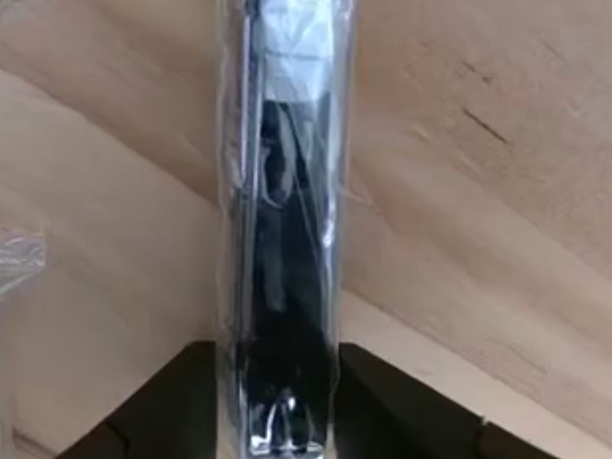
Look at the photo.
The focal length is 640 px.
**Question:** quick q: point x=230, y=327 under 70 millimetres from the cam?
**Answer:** Nope.

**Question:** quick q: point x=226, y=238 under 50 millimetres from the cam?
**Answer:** Nope.

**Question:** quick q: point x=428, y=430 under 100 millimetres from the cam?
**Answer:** Yep.

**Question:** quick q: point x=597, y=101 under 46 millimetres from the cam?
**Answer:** Nope.

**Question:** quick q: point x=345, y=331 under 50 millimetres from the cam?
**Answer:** Nope.

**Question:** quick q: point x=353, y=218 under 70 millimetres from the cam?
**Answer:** Nope.

